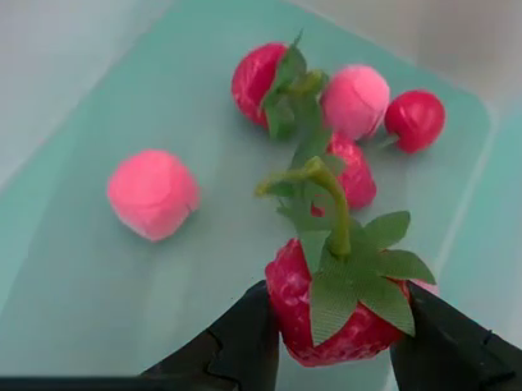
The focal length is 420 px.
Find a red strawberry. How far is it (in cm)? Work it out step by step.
Position in the image: (256, 70)
Endpoints: (245, 116), (263, 45)
Size in the image = √((263 - 245)² + (116 - 45)²) = 73 px
Real size ≈ 2.9 cm
Depth = focal length · real size / size in the image = 420 · 2.9 / 73 = 16.7 cm
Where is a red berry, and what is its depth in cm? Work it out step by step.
Position in the image: (415, 114)
Endpoints: (400, 96), (432, 142)
Size in the image = √((432 - 400)² + (142 - 96)²) = 56 px
Real size ≈ 2.4 cm
Depth = focal length · real size / size in the image = 420 · 2.4 / 56 = 18.0 cm
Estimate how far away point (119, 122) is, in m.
0.182
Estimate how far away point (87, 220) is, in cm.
16.5
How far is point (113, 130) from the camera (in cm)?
18.0
